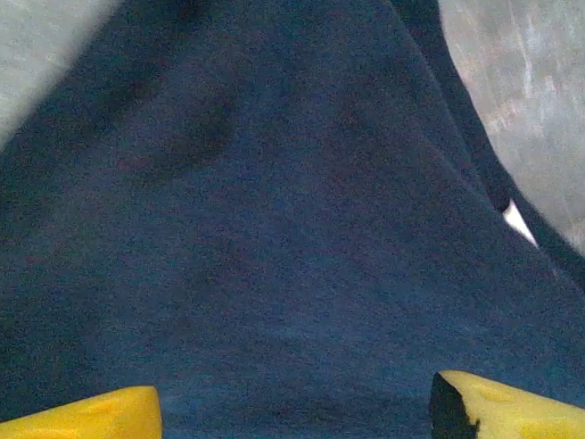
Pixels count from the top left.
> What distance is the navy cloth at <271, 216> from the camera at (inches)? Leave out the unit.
5.2
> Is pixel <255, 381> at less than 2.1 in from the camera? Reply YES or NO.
NO
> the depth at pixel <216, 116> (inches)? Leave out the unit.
5.0
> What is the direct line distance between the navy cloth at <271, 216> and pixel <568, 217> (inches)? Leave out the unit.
4.0
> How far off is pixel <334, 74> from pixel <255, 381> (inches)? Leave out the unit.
3.7
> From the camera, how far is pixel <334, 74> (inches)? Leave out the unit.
5.1
